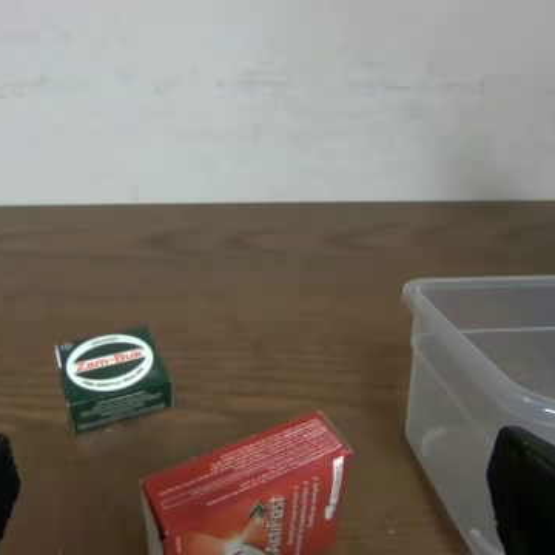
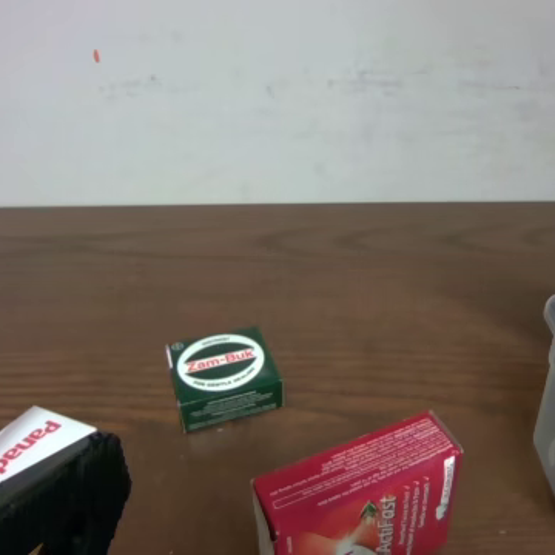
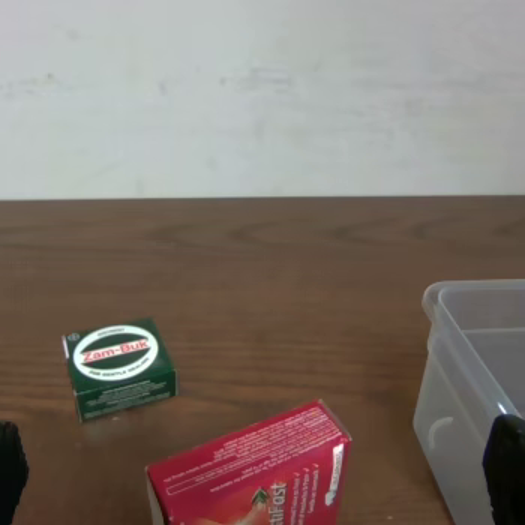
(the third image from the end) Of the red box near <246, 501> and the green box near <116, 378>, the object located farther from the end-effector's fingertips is the green box.
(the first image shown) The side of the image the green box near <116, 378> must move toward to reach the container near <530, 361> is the right.
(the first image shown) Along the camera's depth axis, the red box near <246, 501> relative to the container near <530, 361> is closer.
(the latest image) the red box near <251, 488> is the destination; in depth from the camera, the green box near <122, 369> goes closer
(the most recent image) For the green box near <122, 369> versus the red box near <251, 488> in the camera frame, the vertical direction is up.
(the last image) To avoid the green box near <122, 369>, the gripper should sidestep right.
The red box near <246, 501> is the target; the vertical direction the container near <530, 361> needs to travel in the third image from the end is down.
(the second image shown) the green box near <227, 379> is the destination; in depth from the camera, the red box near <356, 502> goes farther
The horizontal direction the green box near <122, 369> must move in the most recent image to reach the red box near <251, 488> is right.
